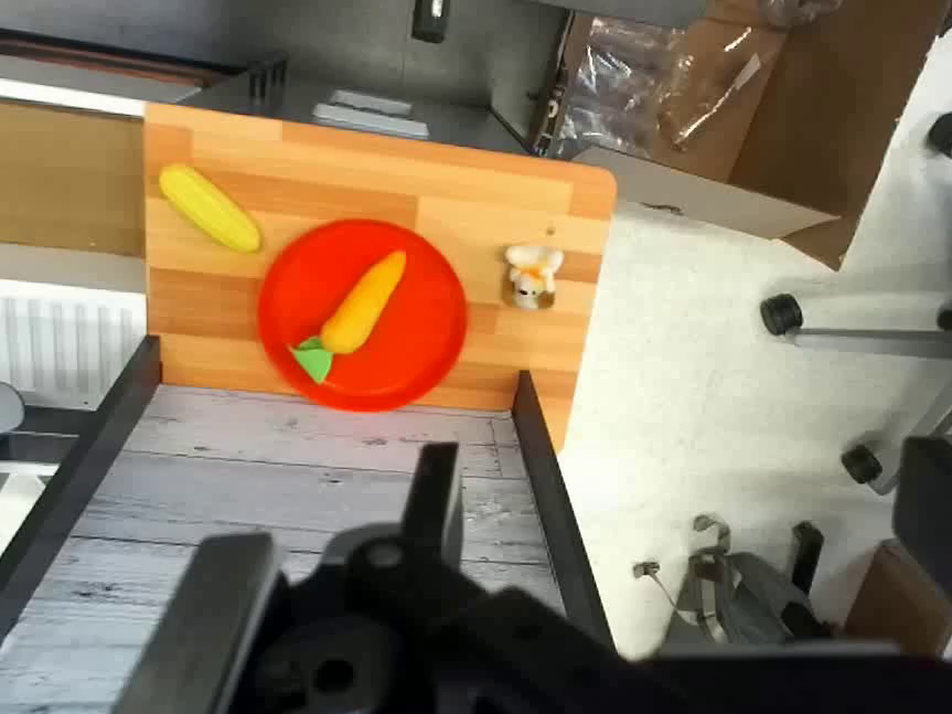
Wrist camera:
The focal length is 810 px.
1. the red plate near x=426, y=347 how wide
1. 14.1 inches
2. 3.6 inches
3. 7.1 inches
3
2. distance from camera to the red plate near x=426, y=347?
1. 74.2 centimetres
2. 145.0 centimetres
1
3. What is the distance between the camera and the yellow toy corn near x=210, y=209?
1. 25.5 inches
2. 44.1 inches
1
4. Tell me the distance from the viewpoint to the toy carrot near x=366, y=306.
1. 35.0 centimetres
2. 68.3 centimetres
2
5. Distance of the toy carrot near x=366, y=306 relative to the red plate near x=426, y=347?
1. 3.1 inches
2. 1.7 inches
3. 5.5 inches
1
